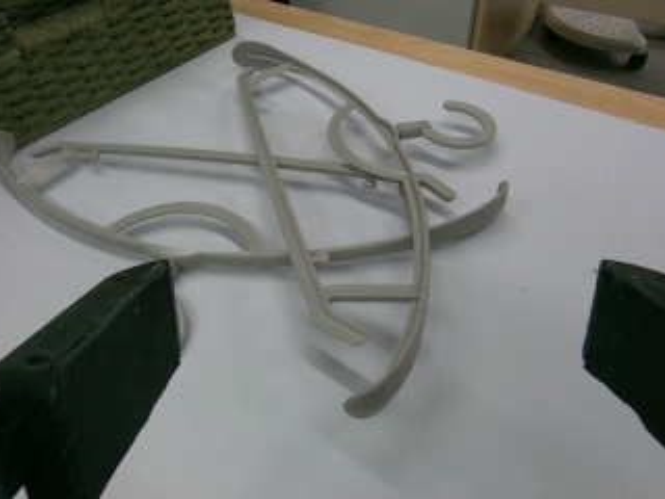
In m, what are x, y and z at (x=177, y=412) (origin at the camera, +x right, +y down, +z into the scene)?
(-0.079, 0.083, 0.231)

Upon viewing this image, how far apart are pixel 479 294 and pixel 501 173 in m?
0.118

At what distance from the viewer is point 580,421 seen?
0.702ft

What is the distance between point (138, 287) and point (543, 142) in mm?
361

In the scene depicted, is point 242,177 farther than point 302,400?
Yes

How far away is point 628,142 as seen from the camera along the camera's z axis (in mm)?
354

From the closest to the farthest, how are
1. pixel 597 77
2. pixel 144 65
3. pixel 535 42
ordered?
pixel 144 65, pixel 597 77, pixel 535 42

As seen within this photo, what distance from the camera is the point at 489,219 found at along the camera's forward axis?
11.74 inches

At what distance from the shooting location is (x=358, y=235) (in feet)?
1.005

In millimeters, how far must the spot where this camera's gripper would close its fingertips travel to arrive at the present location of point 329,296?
125

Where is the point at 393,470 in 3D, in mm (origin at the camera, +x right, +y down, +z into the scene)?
(28, 101, 205)

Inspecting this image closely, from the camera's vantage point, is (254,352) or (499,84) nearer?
(254,352)

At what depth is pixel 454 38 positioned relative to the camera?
1.450 m

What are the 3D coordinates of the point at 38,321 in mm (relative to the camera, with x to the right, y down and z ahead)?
(-179, 44, 276)

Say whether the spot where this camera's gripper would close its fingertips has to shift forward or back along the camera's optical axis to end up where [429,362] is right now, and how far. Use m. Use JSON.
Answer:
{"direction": "forward", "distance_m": 0.128}

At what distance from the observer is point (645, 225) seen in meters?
0.295

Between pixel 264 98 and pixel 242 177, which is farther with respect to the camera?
pixel 264 98

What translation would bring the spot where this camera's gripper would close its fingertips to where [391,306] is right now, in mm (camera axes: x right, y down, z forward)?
(24, 27, 154)

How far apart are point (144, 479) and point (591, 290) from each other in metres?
0.260

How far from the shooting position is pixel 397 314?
262 millimetres

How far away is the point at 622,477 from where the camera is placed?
0.196 m

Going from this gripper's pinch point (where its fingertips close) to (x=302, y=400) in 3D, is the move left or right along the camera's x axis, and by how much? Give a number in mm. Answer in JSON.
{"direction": "left", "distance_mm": 26}

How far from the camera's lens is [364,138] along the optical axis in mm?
383

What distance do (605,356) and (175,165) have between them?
35.2 centimetres

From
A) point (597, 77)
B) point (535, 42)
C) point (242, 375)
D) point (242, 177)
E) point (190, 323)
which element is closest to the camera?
point (242, 375)

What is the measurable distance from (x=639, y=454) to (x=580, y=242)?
0.438 feet
